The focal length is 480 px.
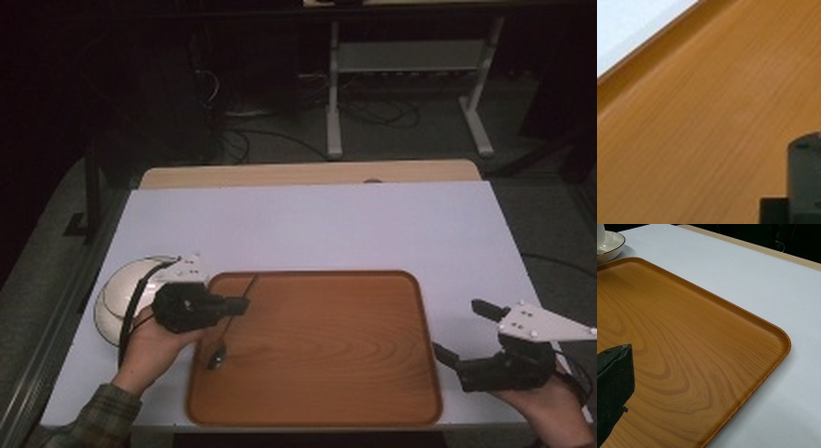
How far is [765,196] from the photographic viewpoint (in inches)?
7.58

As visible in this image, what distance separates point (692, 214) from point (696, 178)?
16 millimetres

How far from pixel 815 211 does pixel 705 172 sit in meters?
0.12

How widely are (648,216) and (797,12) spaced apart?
0.471 feet

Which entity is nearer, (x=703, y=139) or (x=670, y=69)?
(x=703, y=139)

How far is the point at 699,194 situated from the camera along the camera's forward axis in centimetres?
19.3

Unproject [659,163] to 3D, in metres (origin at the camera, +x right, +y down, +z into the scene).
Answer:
(-0.019, 0.022, 0.201)

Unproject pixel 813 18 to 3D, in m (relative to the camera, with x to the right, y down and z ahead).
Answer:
(0.058, -0.052, 0.262)

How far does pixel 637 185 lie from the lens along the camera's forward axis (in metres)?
0.20

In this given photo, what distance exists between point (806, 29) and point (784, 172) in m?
0.09

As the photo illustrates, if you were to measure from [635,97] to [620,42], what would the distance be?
4.1cm

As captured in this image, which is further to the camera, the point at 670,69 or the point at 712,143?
the point at 670,69

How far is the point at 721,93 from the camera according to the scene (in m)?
0.23

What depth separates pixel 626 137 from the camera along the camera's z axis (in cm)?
20.9

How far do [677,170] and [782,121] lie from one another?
5.3cm

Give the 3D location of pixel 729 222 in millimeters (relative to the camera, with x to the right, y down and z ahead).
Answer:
(8, 43, 185)

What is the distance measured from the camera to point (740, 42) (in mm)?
247

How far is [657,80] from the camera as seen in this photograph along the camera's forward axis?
0.752ft

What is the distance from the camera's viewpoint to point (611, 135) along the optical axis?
209 millimetres

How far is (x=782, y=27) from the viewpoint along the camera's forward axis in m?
0.26
